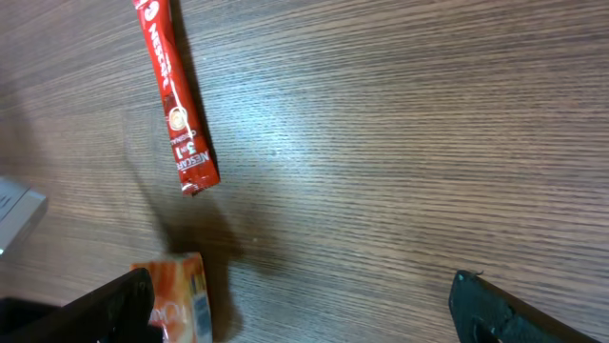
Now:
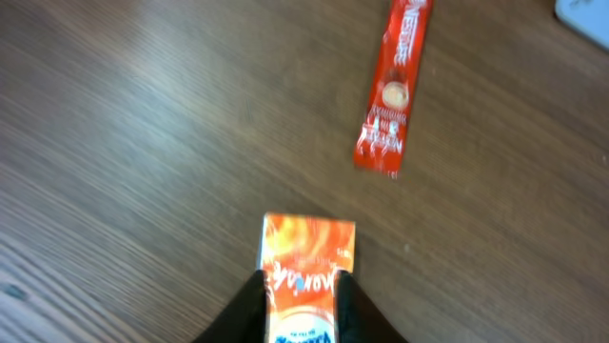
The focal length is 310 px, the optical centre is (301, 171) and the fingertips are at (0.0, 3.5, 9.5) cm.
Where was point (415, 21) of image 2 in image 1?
[158, 34]
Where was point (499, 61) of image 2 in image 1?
out of view
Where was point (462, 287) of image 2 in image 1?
[315, 251]
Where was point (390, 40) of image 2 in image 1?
[156, 70]
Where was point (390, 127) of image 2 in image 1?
[188, 148]
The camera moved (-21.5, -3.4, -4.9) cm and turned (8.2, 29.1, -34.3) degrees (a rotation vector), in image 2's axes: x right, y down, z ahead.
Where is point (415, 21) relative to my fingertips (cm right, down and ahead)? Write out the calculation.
In image 1: (158, 34)
Lens distortion: small
Without the rotation = (158, 34) rotated by (-8.2, -29.1, 34.3) degrees = (67, -79)
Disparity in x = 67 − 415 = -348 px
Pixels from centre = 67 − 301 = -234 px
Depth = (focal length × move right − pixels from centre × move ahead) ÷ disparity = (310 × (-21.5) − (-234) × (-4.9)) ÷ (-348) = (-6665 − 1146.6) ÷ (-348) = -7811.6 ÷ (-348) = 22.4 cm
Right of the camera = (x − centre x) × depth ÷ focal length = (415 − 301) × 22.4 ÷ 310 = 8.2 cm
Down from the camera = (y − centre y) × depth ÷ focal length = (21 − 171) × 22.4 ÷ 310 = -10.8 cm
Offset = (right, down, depth) − fingertips = (8.2, -10.8, 22.4) − (0.0, 3.5, 9.5) = (8.2, -14.3, 12.9) cm
Is that point where the fingertips would close? no
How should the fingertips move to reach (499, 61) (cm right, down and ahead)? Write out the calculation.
In image 1: out of view, so can't triangulate
Depth ≈ 23.8 cm
Right of the camera ≈ 15.4 cm
Down from the camera ≈ -8.5 cm
Offset = (right, down, depth) − fingertips = (15.4, -8.5, 23.8) − (0.0, 3.5, 9.5) = (15.4, -12.0, 14.3) cm
Is that point where the fingertips would close? no
